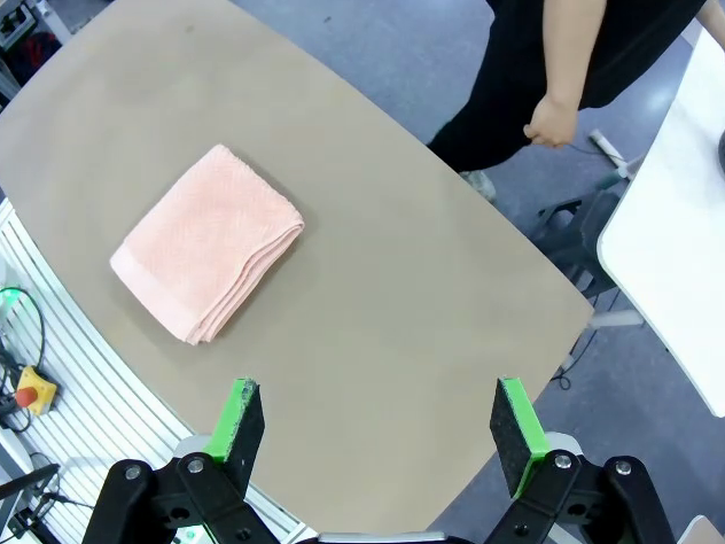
Prompt: Looking at this photo, what's the depth of the point at <364, 152>? In inches, please.
Response: 26.8 inches.

Prompt: Looking at this photo, what's the depth of the point at <60, 86>? In inches, please.
Response: 25.5 inches.

Prompt: Looking at this photo, what's the depth of the point at <458, 17>? In inches, please.
Response: 70.6 inches.

Prompt: Looking at this photo, what's the depth of the point at <62, 36>? In inches, please.
Response: 50.1 inches.

